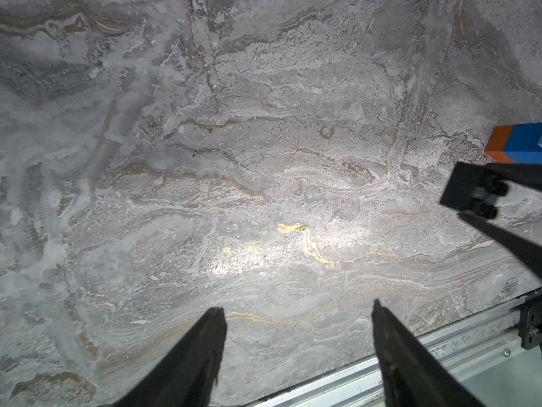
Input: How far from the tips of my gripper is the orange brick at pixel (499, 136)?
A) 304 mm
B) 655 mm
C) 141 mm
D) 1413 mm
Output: A
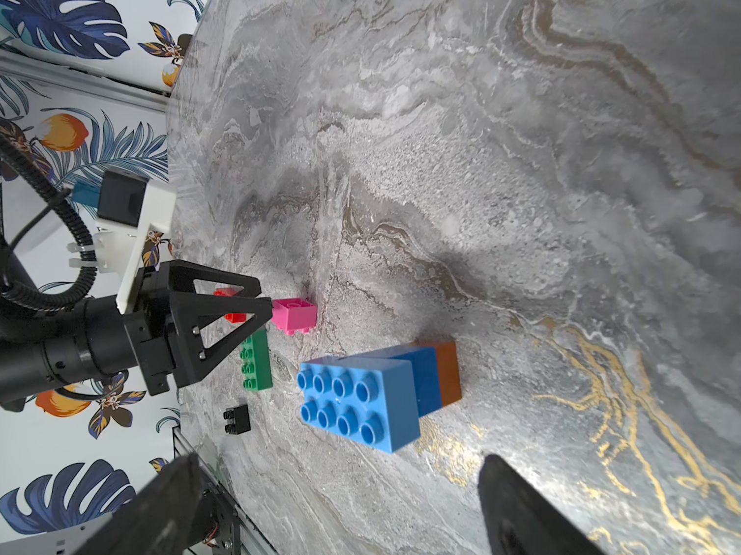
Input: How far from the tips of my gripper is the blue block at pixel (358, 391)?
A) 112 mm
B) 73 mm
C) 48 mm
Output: C
